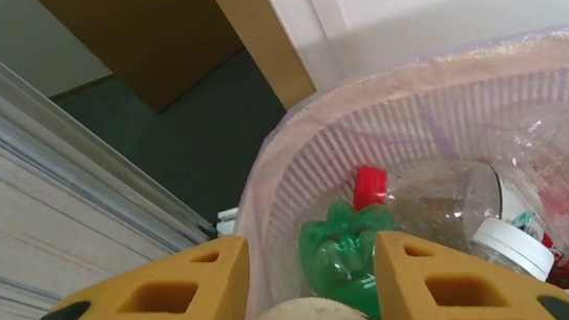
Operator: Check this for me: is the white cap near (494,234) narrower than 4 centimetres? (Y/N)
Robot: Y.
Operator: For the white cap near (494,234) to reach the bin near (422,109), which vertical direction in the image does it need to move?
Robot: up
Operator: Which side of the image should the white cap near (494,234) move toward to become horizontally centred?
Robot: left
